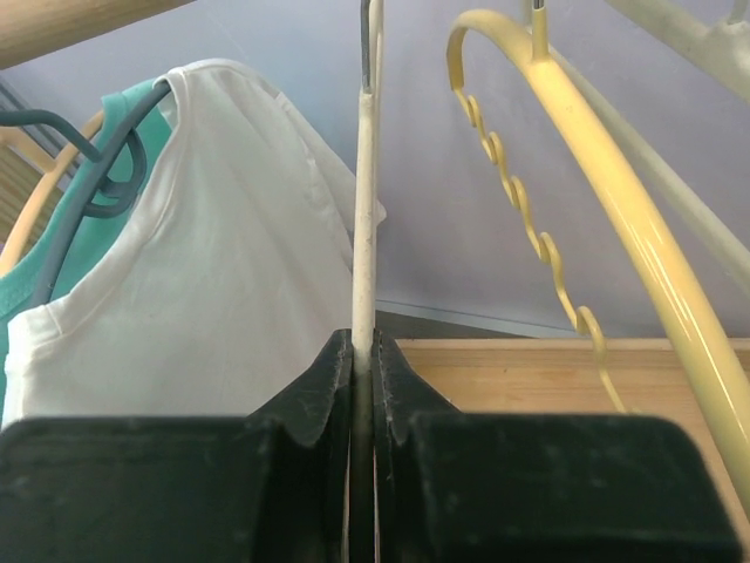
To place the wooden rod at pixel [38, 28] at the t-shirt at pixel [219, 292], the robot would have to move it horizontally to the right in the image.
Pushing the wooden rod at pixel [38, 28] to the t-shirt at pixel [219, 292] moves it, in depth from the camera, farther
Vertical direction of the t-shirt at pixel [219, 292] from the wooden rod at pixel [38, 28] in the frame: down
